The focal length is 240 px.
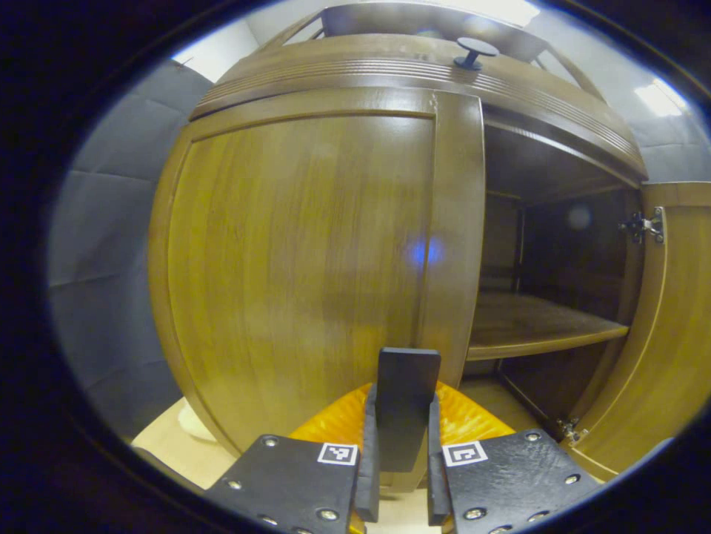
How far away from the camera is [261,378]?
0.168 metres

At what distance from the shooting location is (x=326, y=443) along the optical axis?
0.067 m

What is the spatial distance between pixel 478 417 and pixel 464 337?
0.069 metres

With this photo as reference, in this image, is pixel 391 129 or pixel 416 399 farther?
pixel 391 129

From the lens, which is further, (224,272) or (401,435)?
(224,272)

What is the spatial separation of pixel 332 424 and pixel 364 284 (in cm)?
9.6

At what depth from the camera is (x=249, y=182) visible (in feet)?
0.495

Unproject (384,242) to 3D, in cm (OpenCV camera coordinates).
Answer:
(1.8, -1.8, 14.7)

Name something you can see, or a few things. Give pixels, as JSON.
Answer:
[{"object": "shelf", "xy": [534, 330]}, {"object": "round knob", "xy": [475, 50]}]

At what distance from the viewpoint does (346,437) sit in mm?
74

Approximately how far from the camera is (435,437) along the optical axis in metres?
0.067

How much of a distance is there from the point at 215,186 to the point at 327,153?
0.303 feet

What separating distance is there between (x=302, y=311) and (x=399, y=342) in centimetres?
7.0

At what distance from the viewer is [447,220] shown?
0.135 metres

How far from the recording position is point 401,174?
0.142 metres

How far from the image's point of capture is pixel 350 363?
15.7 centimetres

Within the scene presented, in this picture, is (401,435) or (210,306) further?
(210,306)

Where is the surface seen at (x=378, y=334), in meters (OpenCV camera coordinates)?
(0.014, 0.052, 0.153)
